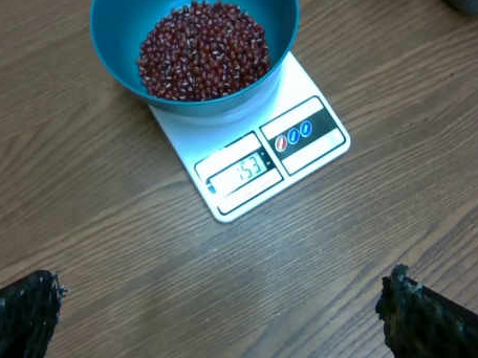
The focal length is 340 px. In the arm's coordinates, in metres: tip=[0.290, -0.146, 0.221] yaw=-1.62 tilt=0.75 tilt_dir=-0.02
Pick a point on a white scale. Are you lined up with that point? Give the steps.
White scale: at (250, 149)
Going straight down, the gripper lands at: (229, 279)
Offset right in the picture ≈ 0.019 m
Offset up in the picture ≈ 0.118 m
Picture right, in the arm's axes = (cos(yaw), sin(yaw)) = (cos(-1.62), sin(-1.62)) = (-0.049, -0.999)
Picture up, in the arm's axes = (-sin(yaw), cos(yaw)) = (0.999, -0.049)
Move = offset right * picture right + offset up * picture up = 0.019 * (-0.049, -0.999) + 0.118 * (0.999, -0.049) = (0.117, -0.025) m
New position = tip + move = (0.290, -0.146) + (0.117, -0.025) = (0.407, -0.171) m
Distance to move = sqrt(0.117^2 + (-0.025)^2) = 0.120 m
Lined up (within 0.02 m)? 0.120 >= 0.02, so no
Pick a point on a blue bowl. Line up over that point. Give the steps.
Blue bowl: at (131, 2)
Going straight down, the gripper lands at: (229, 279)
Offset right in the picture ≈ -0.089 m
Offset up in the picture ≈ 0.239 m
Picture right, in the arm's axes = (cos(yaw), sin(yaw)) = (cos(-1.62), sin(-1.62)) = (-0.049, -0.999)
Picture up, in the arm's axes = (-sin(yaw), cos(yaw)) = (0.999, -0.049)
Move = offset right * picture right + offset up * picture up = -0.089 * (-0.049, -0.999) + 0.239 * (0.999, -0.049) = (0.243, 0.077) m
New position = tip + move = (0.290, -0.146) + (0.243, 0.077) = (0.533, -0.069) m
Distance to move = sqrt(0.243^2 + 0.077^2) = 0.255 m
Already lined up (within 0.02 m)? 0.255 >= 0.02, so no
